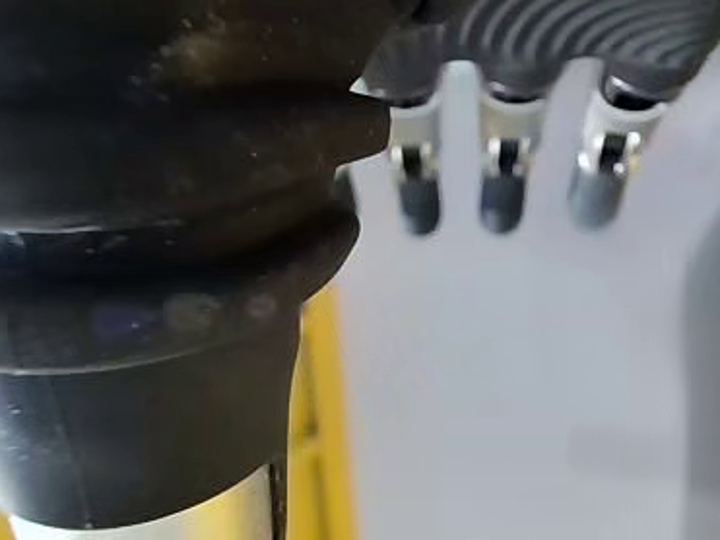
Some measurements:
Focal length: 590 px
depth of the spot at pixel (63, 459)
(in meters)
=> In this image, the depth of the spot at pixel (63, 459) is roughly 0.071 m.
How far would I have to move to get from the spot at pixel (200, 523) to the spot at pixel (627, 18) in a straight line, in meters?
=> A straight line from the spot at pixel (200, 523) to the spot at pixel (627, 18) would be 0.092 m long.
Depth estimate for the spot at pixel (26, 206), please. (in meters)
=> In this image, the depth of the spot at pixel (26, 206) is roughly 0.053 m.
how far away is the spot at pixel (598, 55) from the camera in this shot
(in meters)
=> The distance from the camera to the spot at pixel (598, 55) comes out to 0.096 m.
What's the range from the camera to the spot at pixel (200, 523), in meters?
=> In this image, the depth of the spot at pixel (200, 523) is roughly 0.078 m.
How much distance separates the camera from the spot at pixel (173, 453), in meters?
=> Measured from the camera, the spot at pixel (173, 453) is 0.075 m away.
